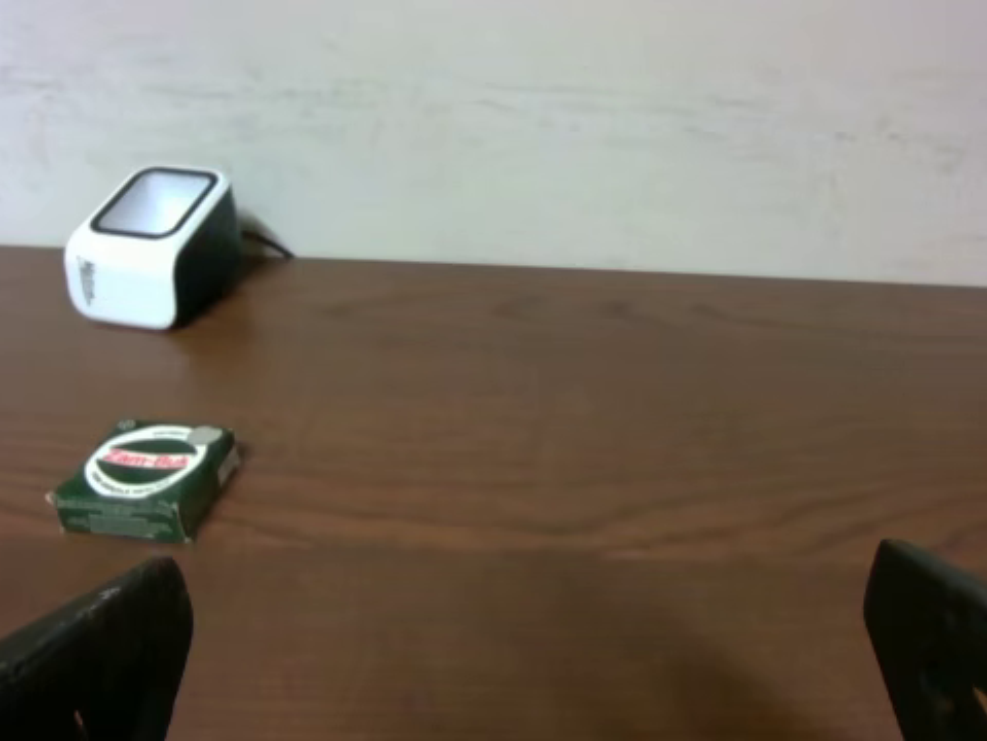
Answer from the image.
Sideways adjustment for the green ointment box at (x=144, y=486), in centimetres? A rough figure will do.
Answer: Roughly 18 centimetres left for the green ointment box at (x=144, y=486).
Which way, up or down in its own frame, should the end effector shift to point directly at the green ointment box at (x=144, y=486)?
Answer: For pointing at the green ointment box at (x=144, y=486), the required vertical shift in the gripper's own frame is down.
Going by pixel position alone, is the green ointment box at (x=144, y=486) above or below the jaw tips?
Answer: The green ointment box at (x=144, y=486) appears above the jaw tips in the frame.
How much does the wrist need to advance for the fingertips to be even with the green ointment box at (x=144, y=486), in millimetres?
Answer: 190 millimetres along the approach axis.
